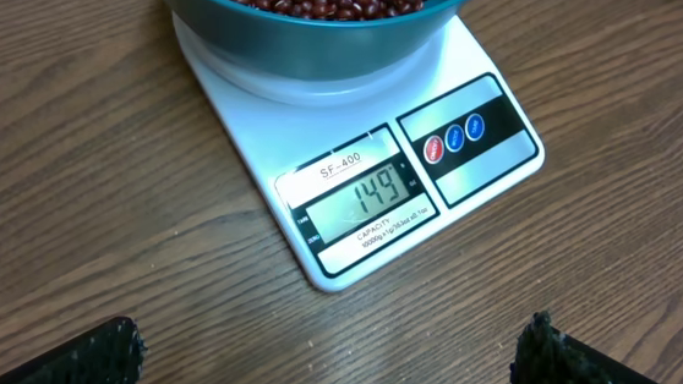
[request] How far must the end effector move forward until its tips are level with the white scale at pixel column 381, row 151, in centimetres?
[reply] 12.6 centimetres
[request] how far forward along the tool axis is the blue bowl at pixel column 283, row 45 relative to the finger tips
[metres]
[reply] 0.081 metres
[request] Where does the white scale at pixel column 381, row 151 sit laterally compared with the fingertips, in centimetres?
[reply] 2.4 centimetres to the right
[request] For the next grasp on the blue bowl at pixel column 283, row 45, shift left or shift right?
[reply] left
